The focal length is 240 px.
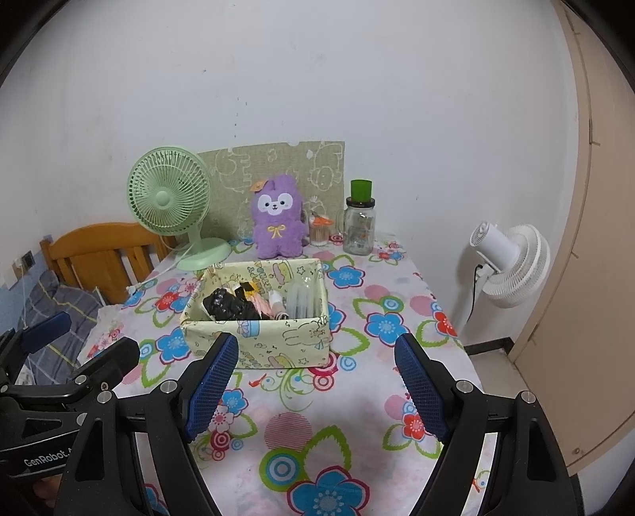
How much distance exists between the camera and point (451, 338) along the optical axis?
364 mm

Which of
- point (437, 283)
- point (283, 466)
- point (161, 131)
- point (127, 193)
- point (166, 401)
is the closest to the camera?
point (166, 401)

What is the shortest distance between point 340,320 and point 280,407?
189mm

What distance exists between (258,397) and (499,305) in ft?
2.396

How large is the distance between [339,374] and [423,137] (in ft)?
2.160

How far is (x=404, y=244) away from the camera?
761 mm

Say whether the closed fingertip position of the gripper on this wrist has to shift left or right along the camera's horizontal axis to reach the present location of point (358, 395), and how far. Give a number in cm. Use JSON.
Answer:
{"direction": "right", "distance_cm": 5.5}

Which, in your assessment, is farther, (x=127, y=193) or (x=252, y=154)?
(x=252, y=154)

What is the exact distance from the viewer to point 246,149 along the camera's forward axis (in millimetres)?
603

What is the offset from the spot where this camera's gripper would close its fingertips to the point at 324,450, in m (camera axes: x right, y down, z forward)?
(0.009, 0.169, 0.098)

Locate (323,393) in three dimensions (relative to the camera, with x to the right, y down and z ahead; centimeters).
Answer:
(1.1, 16.2, 29.8)

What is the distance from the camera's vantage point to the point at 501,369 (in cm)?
101.4

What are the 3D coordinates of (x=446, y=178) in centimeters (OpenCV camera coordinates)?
(40.7, -29.0, 64.5)

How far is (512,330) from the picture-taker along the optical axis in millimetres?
1048

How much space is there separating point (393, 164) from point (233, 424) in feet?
2.325

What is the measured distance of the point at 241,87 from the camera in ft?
1.655

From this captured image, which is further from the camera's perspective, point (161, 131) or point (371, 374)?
point (161, 131)

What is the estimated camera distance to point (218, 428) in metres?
0.245

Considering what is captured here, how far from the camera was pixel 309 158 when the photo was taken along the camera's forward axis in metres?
0.624

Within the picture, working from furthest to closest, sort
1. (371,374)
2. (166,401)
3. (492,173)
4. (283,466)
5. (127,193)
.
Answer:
(492,173), (127,193), (371,374), (283,466), (166,401)

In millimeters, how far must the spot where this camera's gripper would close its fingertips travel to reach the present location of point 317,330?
162

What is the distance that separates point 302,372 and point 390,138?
0.625 metres

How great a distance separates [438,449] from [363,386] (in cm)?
13.7

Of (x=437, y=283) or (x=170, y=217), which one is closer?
(x=170, y=217)

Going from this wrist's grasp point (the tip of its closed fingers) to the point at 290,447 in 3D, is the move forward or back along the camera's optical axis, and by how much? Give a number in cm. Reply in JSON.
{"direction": "forward", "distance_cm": 10.1}

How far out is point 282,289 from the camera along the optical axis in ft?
1.400

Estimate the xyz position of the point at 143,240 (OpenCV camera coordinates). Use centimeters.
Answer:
(-59.1, -10.8, 68.5)
